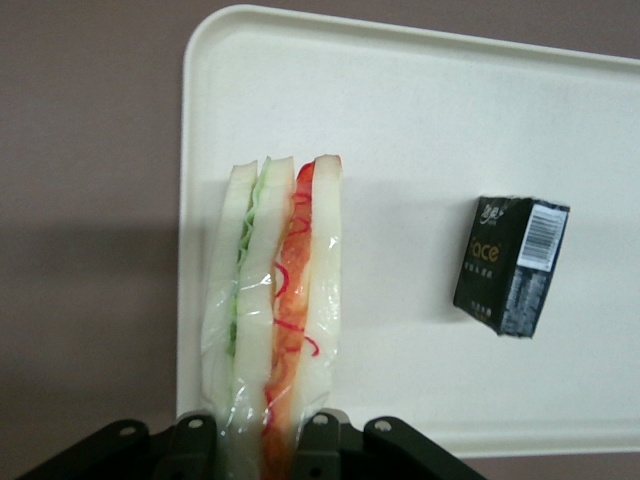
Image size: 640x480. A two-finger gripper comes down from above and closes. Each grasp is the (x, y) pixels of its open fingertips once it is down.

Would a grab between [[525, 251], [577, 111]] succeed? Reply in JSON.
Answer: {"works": false, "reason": "finger_hits_object"}

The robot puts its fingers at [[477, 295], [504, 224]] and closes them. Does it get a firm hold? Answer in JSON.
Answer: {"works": false, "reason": "too_narrow"}

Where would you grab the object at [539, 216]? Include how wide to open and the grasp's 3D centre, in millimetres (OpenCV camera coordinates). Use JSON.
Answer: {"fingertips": [[484, 335], [520, 187]], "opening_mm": 90, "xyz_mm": [106, 10, 229]}

